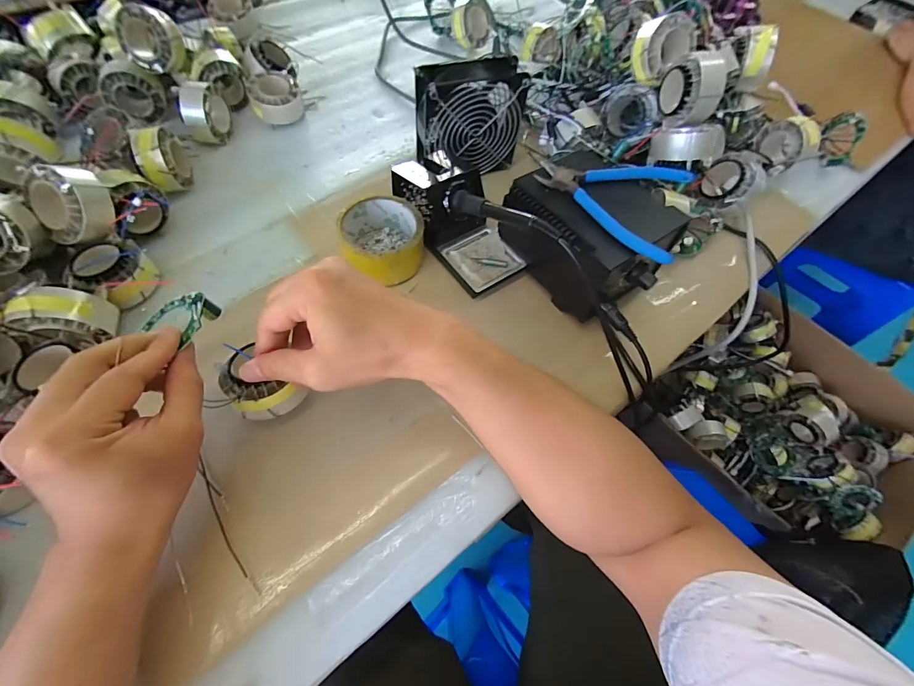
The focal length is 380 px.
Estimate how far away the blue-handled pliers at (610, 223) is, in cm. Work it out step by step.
Edge pixels: (540, 162), (672, 262)
Physical span parallel to the image plane ≈ 15.6 cm
Apparent span = √((672 - 540)² + (262 - 162)²) = 166 px
Depth = focal length × physical span / apparent span = 380 × 15.6 / 166 = 35.7 cm
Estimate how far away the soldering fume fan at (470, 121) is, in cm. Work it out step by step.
Edge pixels: (481, 58), (481, 173)
Physical span parallel to the image plane ≈ 13.5 cm
Apparent span = 173 - 58 = 115 px
Depth = focal length × physical span / apparent span = 380 × 13.5 / 115 = 44.6 cm
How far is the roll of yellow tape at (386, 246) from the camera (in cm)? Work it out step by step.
Edge pixels: (386, 196), (386, 286)
Physical span parallel to the image plane ≈ 9.5 cm
Apparent span = 286 - 196 = 90 px
Depth = focal length × physical span / apparent span = 380 × 9.5 / 90 = 40.1 cm
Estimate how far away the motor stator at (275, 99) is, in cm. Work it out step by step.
Edge pixels: (248, 98), (303, 98)
Physical span parallel to the image plane ≈ 7.5 cm
Apparent span = 303 - 248 = 55 px
Depth = focal length × physical span / apparent span = 380 × 7.5 / 55 = 51.8 cm
